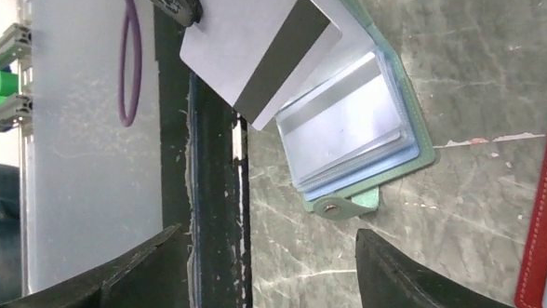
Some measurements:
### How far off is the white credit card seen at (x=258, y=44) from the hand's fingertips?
7.2 centimeters

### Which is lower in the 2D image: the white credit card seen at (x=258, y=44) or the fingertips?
the fingertips

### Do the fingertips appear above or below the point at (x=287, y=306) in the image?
above

